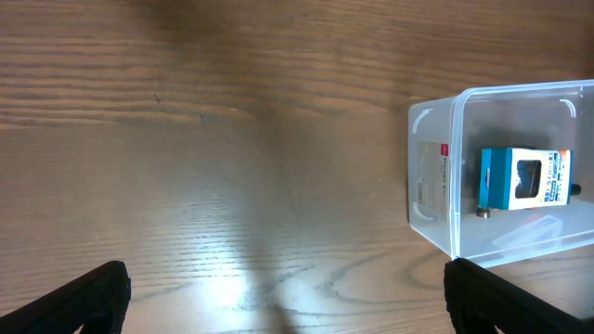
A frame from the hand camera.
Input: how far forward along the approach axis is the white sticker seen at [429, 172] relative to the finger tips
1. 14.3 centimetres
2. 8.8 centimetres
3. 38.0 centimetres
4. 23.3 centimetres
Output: 4
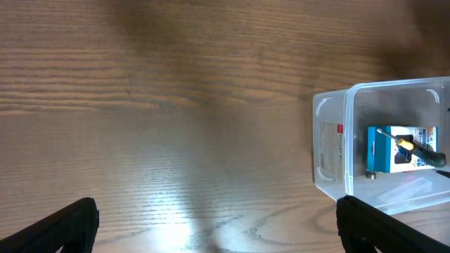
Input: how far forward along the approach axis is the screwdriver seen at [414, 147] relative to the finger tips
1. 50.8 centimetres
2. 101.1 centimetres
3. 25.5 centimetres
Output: 3
